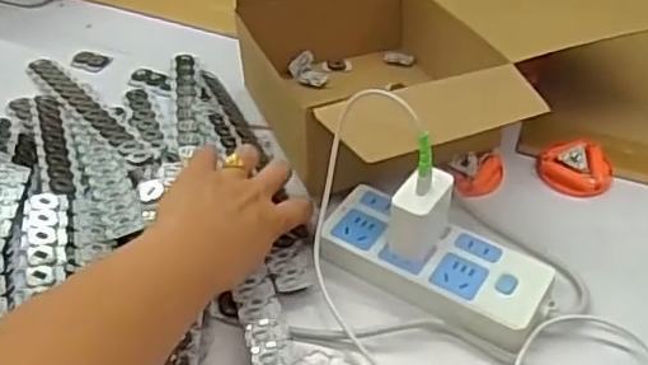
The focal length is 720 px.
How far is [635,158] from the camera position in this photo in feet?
2.114

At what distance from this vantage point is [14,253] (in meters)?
0.511

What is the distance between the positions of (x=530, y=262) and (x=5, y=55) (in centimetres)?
58.8

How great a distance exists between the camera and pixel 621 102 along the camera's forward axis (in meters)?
0.732

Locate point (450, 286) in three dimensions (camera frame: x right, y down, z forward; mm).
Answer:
(90, 73, 509)

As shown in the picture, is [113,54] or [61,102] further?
[113,54]

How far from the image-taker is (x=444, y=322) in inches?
20.15

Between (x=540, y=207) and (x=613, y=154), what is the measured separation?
10.4cm

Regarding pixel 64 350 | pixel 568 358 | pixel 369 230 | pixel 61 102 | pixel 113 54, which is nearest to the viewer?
pixel 64 350

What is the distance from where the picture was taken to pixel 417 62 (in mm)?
754

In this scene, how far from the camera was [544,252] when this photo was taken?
0.574 meters

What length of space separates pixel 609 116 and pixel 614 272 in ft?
0.756

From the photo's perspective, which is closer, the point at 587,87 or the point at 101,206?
the point at 101,206

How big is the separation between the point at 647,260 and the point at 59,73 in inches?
23.01

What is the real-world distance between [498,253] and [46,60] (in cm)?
51.5

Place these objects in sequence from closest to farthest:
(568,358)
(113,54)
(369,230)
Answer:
1. (568,358)
2. (369,230)
3. (113,54)

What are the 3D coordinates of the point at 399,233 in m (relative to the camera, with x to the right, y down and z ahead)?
(0.056, 0.036, 0.521)

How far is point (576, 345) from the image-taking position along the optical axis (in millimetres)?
501

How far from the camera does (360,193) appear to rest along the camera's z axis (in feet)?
1.897

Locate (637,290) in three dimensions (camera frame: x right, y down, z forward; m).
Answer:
(0.239, 0.082, 0.541)

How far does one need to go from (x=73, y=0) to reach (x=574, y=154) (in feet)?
2.006

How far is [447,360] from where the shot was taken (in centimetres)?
49.4
